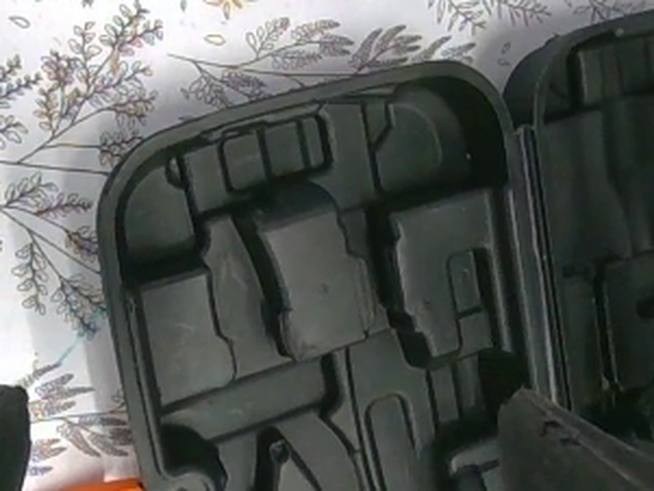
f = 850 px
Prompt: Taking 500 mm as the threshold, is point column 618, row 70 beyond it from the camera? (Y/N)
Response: N

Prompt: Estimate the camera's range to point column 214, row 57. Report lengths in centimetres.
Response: 27.7 cm.

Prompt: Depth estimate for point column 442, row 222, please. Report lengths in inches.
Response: The camera is 11.3 in from point column 442, row 222.

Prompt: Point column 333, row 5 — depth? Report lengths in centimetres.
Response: 29.2 cm from the camera.

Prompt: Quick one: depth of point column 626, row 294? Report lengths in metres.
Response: 0.330 m or so.

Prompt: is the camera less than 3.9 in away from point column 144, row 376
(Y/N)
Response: N

